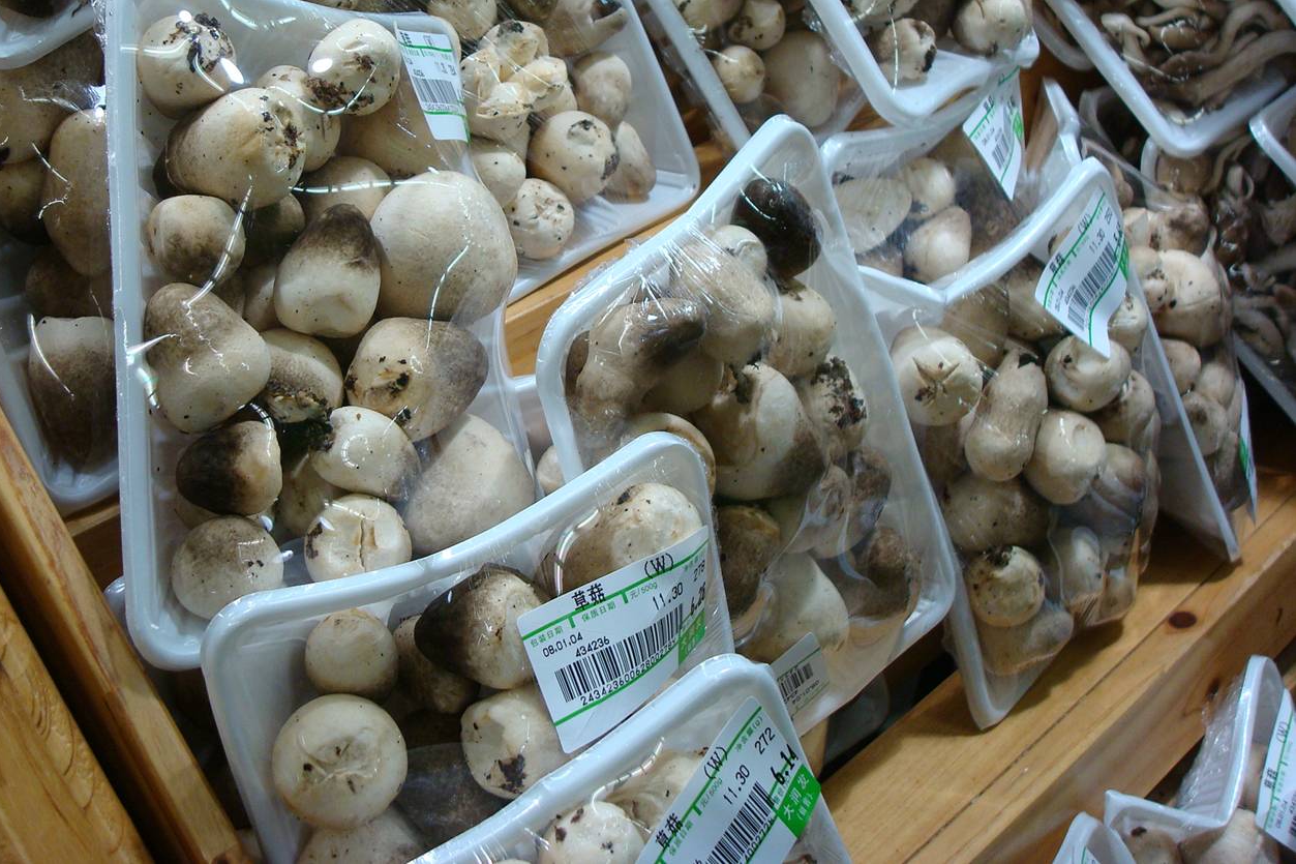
In actual size, not how it looks in the picture, is the barcode at (x=619, y=658) or the white sticker label at (x=618, y=639) bigger?

The white sticker label.

Estimate how far the white mushroom cap at (x=223, y=565) lies from the white sticker label at (x=618, y=639) in the physical scene.

5 in.

Would the white mushroom cap at (x=223, y=565) go between two walls 0.7 in apart? Answer yes or no.

No.

